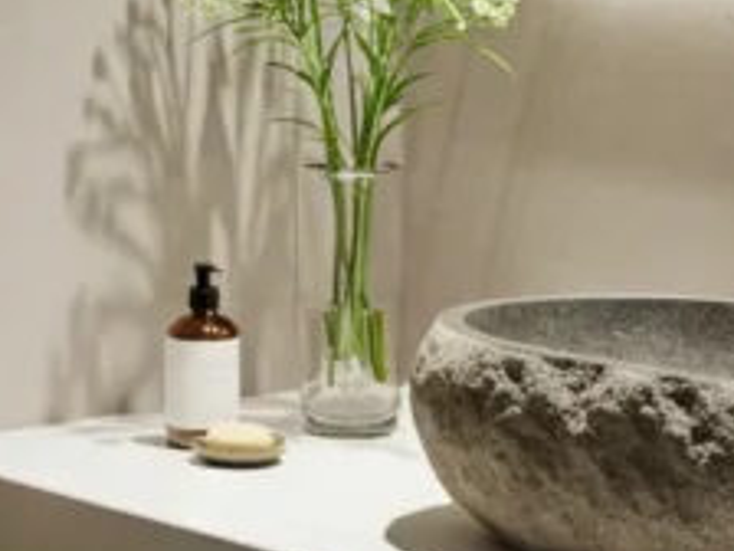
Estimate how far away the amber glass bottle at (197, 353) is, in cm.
291.8
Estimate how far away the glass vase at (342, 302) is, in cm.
297.7
